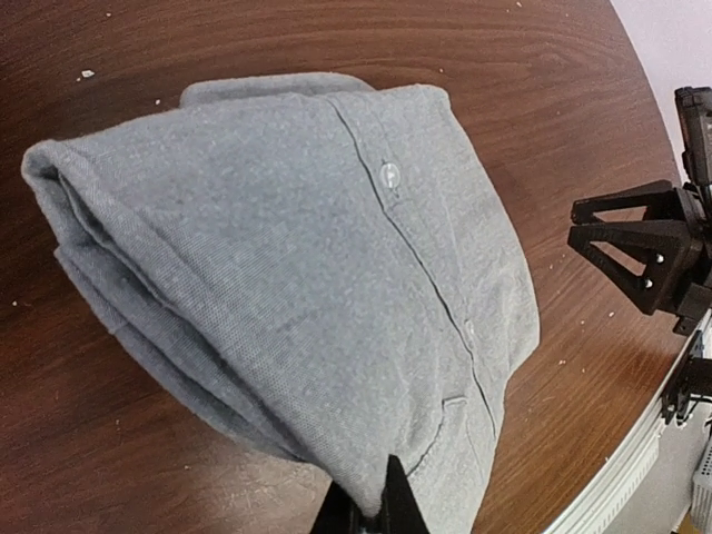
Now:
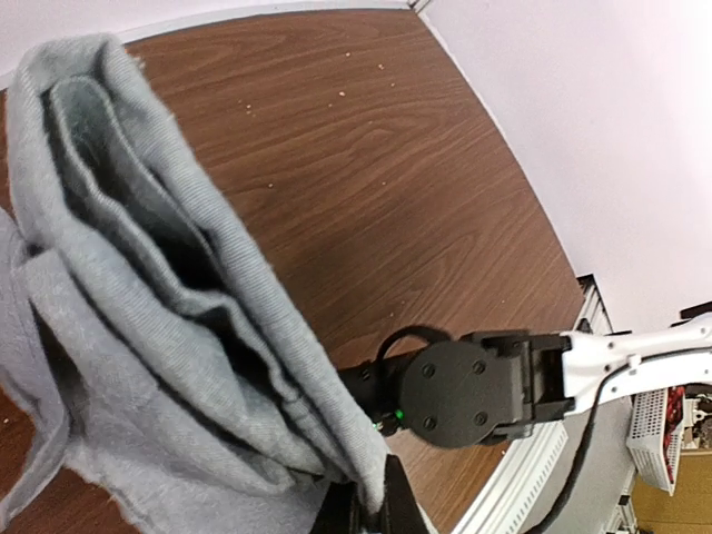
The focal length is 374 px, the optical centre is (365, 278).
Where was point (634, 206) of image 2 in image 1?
out of view
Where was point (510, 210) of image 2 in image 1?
hidden
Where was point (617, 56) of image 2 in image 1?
out of view
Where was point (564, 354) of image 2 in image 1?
out of view
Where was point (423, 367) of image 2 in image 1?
moved
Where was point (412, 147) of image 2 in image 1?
[584, 85]
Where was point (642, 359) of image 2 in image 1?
out of view
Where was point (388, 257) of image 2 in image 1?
[557, 197]
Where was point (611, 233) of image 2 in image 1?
out of view
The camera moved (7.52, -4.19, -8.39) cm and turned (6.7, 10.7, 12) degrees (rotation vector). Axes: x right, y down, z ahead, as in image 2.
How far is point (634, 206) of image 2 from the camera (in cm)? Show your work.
Same point in image 1: out of view, so can't triangulate
Depth: about 58.5 cm
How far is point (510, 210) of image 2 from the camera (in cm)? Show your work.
Same point in image 1: hidden, so can't triangulate
Depth: about 60.0 cm
